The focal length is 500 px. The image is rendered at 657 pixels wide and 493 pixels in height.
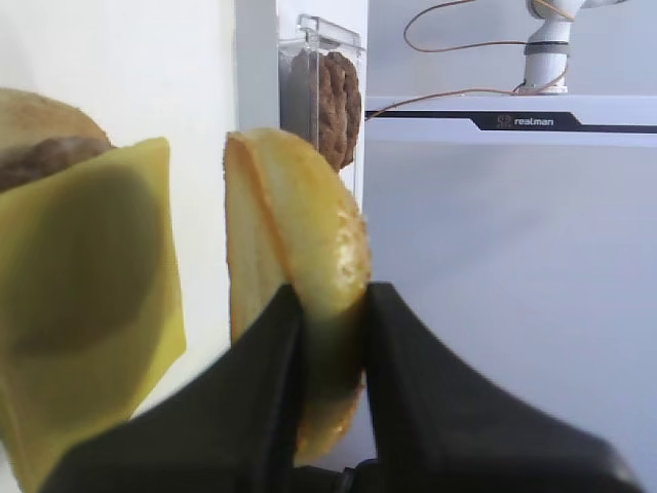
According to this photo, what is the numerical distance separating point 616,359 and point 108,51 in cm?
171.8

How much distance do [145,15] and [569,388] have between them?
5.706 feet

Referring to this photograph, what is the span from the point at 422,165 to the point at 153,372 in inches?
56.66

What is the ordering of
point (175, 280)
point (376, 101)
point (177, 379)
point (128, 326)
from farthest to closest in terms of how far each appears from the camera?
1. point (376, 101)
2. point (177, 379)
3. point (175, 280)
4. point (128, 326)

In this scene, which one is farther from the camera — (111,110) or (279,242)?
(111,110)

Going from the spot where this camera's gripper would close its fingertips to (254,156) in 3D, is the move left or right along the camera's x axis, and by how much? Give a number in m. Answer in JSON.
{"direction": "left", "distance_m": 0.020}

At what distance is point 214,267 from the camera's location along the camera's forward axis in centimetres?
29.9

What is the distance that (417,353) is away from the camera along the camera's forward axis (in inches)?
3.32

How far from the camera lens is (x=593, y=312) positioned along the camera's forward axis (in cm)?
152.5

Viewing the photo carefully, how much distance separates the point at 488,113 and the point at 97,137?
36.98 inches

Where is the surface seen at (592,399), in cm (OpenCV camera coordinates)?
(83.0, 55.4, 160.0)

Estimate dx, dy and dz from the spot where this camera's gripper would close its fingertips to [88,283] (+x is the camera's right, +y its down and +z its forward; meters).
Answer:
(-0.069, -0.011, 0.023)

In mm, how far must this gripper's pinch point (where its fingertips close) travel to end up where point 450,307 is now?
1597

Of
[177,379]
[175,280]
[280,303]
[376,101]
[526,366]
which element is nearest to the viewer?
[280,303]

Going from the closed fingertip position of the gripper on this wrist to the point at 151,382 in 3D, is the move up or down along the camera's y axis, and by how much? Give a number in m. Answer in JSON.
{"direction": "down", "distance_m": 0.030}

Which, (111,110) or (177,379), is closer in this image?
(111,110)

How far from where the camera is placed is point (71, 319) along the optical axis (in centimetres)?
13.9

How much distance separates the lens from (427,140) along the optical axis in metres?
1.053

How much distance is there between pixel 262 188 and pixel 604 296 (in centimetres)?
162.8

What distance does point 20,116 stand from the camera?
0.467 ft

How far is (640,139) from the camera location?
3.101ft

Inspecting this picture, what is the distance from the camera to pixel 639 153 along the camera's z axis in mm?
1379

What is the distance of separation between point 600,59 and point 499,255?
0.610m

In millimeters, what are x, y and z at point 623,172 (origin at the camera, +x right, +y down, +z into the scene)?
(813, -141, 1402)

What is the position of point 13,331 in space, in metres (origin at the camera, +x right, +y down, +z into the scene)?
(-0.075, 0.026, 0.120)

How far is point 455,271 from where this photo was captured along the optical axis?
5.296 feet

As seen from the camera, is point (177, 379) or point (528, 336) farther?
point (528, 336)
